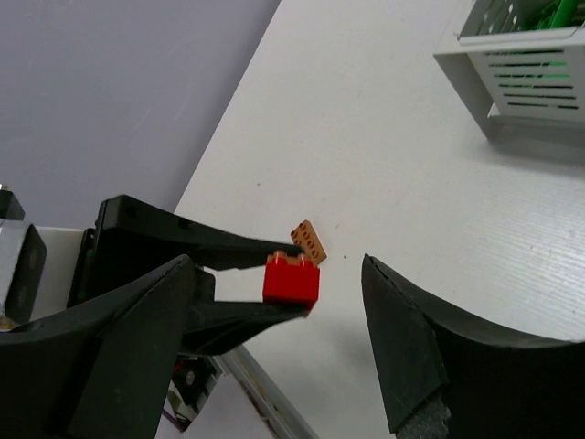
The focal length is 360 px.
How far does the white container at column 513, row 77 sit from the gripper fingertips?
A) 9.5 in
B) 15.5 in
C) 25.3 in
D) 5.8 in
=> A
